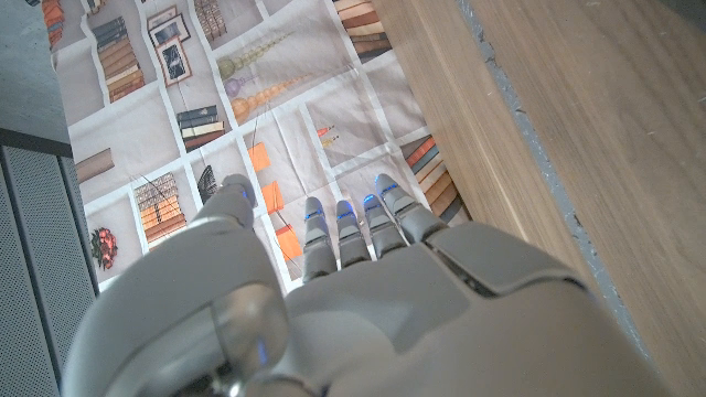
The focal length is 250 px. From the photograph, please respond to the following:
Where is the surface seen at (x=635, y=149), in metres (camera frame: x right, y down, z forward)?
(0.196, -0.034, 0.168)

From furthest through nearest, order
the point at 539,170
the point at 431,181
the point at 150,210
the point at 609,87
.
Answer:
the point at 150,210
the point at 431,181
the point at 539,170
the point at 609,87

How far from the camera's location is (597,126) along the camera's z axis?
186 mm

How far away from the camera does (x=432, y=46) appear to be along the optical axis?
374 mm

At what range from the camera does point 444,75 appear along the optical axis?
14.88 inches

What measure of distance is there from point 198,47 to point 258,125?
0.265m

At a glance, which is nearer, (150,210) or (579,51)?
(579,51)

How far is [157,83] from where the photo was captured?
2.058ft

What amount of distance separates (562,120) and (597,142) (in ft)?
0.107

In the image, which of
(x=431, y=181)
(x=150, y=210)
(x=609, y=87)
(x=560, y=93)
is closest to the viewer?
(x=609, y=87)

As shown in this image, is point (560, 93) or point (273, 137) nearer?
point (560, 93)

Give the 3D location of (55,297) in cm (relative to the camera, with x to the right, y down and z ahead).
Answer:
(-123.2, 36.1, 104.5)

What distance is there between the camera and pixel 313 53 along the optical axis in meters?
0.578

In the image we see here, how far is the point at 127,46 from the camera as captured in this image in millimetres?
656

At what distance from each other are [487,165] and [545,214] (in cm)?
10.4

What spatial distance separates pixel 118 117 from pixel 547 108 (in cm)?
87.5

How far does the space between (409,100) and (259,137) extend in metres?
0.345

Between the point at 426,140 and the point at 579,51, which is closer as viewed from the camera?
the point at 579,51

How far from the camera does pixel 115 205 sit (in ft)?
1.964

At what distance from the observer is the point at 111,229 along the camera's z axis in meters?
0.592

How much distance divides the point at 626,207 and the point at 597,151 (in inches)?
1.76

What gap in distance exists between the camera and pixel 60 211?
3.842 feet

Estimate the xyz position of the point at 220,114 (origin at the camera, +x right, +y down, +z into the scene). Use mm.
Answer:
(-304, -198, 589)
